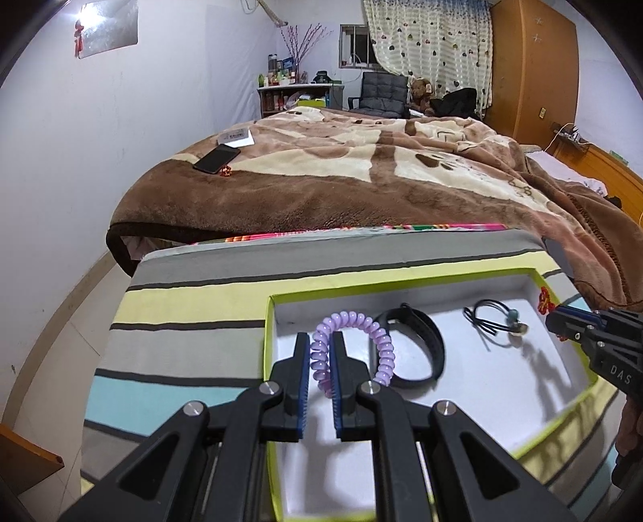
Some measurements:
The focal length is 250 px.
The distance between the lens and the lime-rimmed white tray located at (270, 341) is 15.2 centimeters.
From the viewpoint, the small box located at (237, 137) is farther than the brown blanket located at (342, 180) by approximately 16.5 centimeters.
The depth of the surface at (354, 76) is 184.9 centimeters.
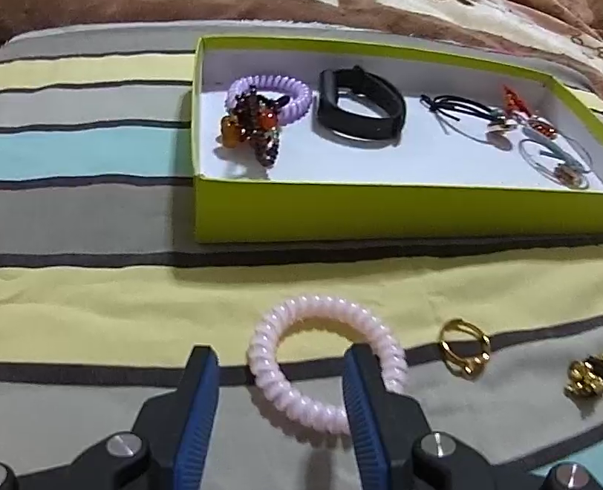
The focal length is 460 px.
The distance between the lens and the surface at (477, 40) is 62.7 centimeters.
From the viewpoint, the surface at (496, 153) is farther than the surface at (252, 213) by approximately 9.2 centimeters.
The depth of the green box located at (404, 206) is 18.3 centimeters.
